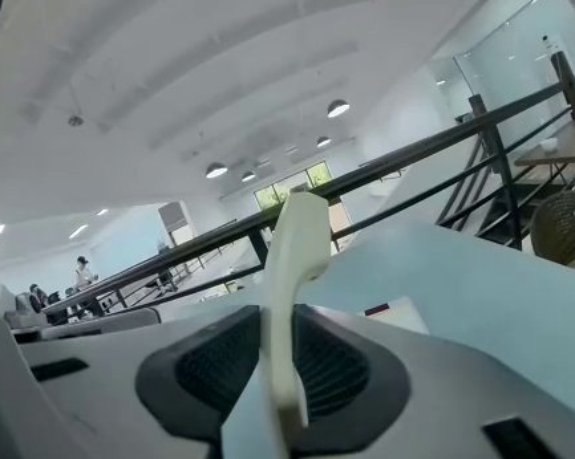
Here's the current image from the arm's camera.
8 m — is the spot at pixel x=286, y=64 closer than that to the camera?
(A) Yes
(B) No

A

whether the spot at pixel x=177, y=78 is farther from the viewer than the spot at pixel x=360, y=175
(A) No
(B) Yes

B

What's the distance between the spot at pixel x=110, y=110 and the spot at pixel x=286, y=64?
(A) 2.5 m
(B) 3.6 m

B

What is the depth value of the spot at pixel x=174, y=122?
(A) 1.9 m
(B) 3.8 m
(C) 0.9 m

B

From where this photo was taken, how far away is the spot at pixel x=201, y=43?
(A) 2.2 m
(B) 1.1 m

A

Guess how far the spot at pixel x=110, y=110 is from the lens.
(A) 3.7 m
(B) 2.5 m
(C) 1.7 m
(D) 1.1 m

B

